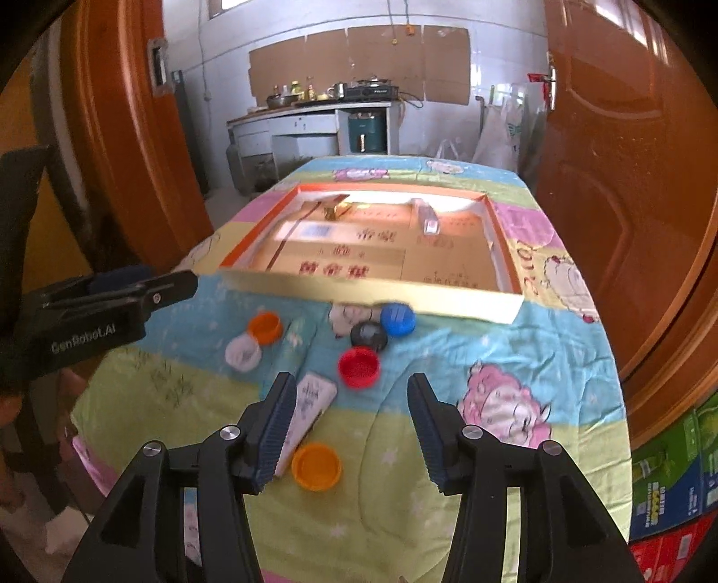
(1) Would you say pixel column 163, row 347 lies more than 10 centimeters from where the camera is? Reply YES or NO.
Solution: YES
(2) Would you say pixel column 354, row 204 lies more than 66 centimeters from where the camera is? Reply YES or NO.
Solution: NO
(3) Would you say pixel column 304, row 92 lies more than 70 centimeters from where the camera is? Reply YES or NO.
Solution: YES
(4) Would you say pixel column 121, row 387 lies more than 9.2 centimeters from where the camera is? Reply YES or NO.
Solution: YES
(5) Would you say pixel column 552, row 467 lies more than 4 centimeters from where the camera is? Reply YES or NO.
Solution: YES
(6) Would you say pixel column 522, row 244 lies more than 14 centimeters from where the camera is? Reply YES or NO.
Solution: YES
